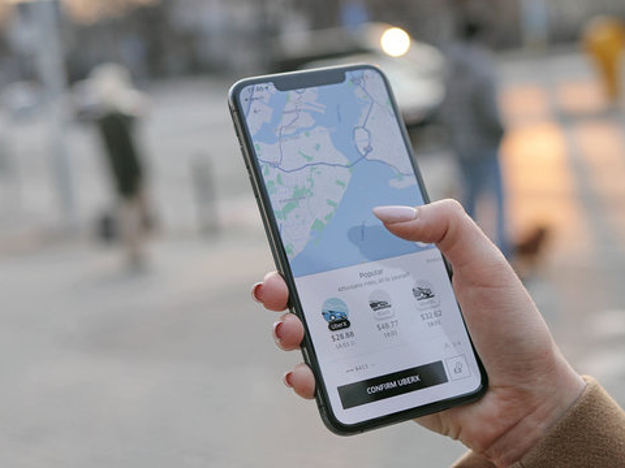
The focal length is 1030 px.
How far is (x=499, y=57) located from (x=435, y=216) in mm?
47428

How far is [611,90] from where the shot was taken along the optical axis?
64.1 ft

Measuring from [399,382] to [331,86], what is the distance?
62 cm

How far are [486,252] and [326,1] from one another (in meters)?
34.0

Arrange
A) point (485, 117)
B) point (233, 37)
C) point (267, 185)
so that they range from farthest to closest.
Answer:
point (233, 37) → point (485, 117) → point (267, 185)

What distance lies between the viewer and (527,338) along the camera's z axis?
70.6 inches

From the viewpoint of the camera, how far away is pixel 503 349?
6.07 feet

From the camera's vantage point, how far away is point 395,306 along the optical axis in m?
1.96

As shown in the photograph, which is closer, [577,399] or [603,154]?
[577,399]

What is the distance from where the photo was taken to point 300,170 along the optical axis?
201cm

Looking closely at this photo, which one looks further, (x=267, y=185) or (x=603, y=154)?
(x=603, y=154)

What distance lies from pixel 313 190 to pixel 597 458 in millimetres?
739

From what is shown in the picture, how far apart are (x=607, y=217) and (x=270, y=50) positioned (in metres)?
21.4

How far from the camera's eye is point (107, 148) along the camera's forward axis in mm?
9698

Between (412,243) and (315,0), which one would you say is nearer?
(412,243)

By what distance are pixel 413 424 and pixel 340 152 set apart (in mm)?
3429

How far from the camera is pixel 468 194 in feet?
24.3

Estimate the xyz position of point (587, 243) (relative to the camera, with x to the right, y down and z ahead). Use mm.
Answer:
(2391, 85, 9017)

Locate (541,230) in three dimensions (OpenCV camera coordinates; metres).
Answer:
(1.67, -0.02, 7.58)

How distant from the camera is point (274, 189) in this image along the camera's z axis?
200 cm

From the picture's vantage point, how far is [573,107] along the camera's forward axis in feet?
68.4

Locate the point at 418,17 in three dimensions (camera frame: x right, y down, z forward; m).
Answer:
(5.71, -11.67, 55.72)

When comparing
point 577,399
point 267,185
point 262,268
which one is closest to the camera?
point 577,399
